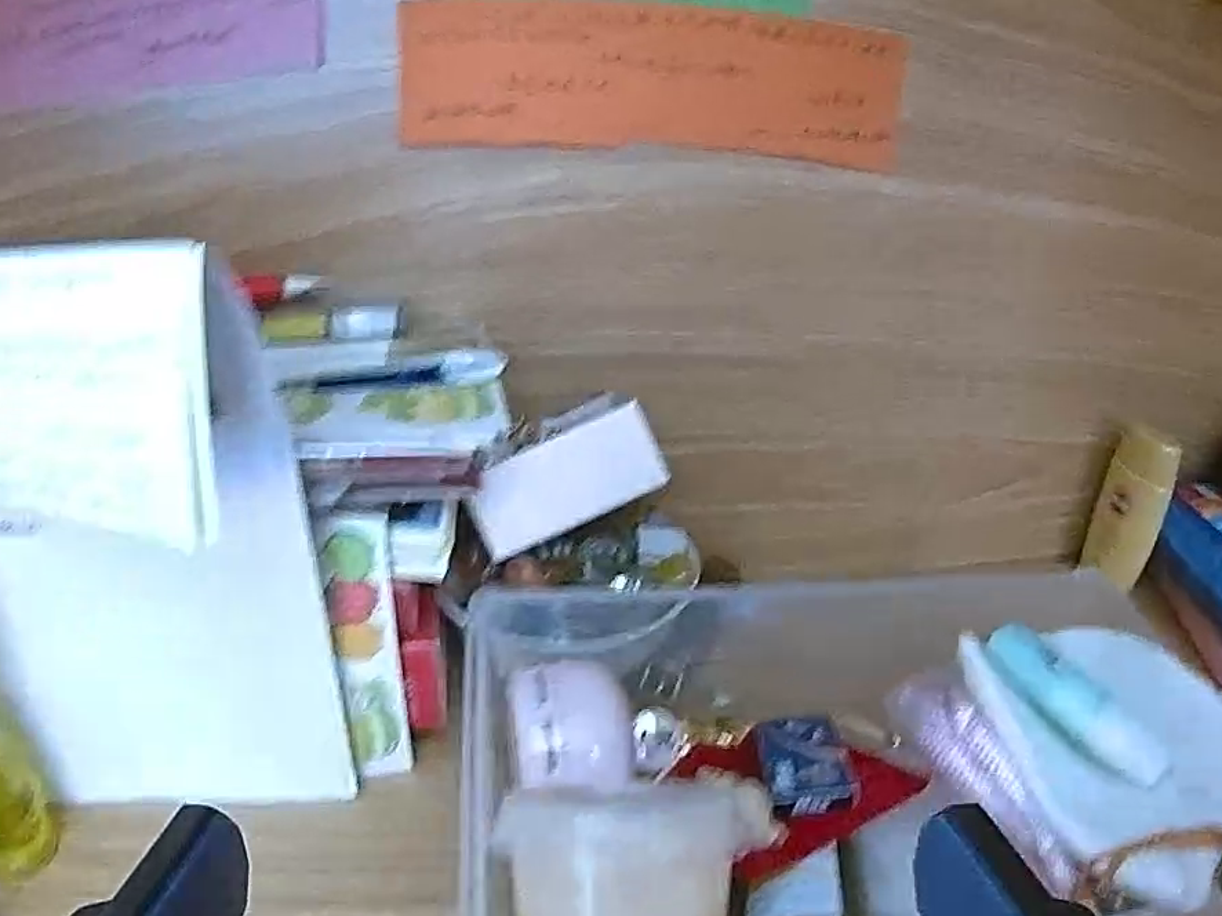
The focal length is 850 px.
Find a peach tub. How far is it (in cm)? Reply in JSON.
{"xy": [613, 901], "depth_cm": 19.6}
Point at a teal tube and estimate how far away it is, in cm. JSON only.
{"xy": [1068, 701], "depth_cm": 22.5}
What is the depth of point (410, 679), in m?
0.305
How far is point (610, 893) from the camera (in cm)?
19.6
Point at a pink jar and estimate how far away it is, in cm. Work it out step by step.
Location: (571, 722)
Edge pixels: (512, 725), (630, 725)
Apparent size = 630 - 512 = 118 px
True size ≈ 3.7 cm
Distance = focal length · true size / apparent size = 850 · 3.7 / 118 = 26.7 cm
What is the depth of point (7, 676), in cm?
25.6
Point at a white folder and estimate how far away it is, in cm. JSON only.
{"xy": [144, 570], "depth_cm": 24.4}
